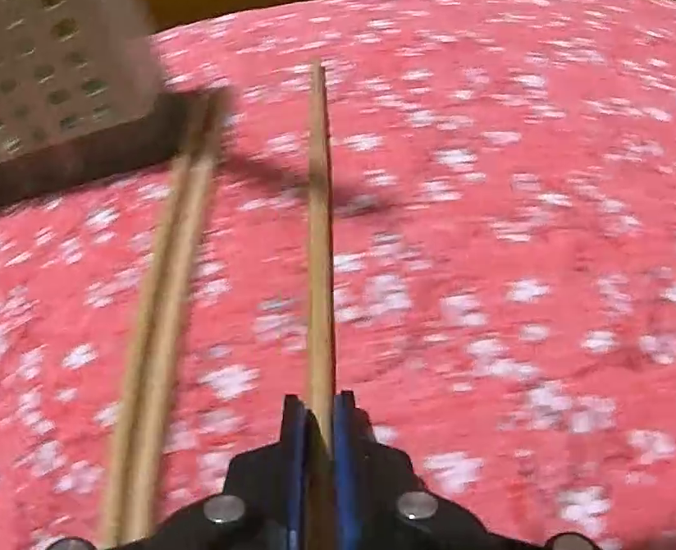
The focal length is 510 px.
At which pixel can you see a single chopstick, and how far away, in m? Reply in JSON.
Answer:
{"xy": [319, 210], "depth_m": 0.178}

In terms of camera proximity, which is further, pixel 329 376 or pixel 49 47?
pixel 49 47

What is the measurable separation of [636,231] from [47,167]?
0.252 metres

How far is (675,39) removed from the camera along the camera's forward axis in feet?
0.812

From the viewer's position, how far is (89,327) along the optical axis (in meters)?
0.161

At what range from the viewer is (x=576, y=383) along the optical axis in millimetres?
127

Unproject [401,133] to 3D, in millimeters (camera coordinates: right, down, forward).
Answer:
(27, -59, 204)

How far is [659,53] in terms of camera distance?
236 millimetres

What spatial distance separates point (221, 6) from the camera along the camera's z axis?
1.204 meters

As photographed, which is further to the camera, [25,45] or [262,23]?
[262,23]

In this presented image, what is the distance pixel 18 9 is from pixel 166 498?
180 mm

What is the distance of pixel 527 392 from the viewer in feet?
0.421

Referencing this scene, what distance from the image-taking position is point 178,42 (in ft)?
0.958

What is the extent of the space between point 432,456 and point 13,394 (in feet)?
0.462

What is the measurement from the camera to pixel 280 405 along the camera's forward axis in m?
0.136

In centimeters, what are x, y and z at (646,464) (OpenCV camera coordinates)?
(8.3, 5.0, 11.0)

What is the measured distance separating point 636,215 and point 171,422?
17.3 centimetres

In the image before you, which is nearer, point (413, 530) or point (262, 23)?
point (413, 530)
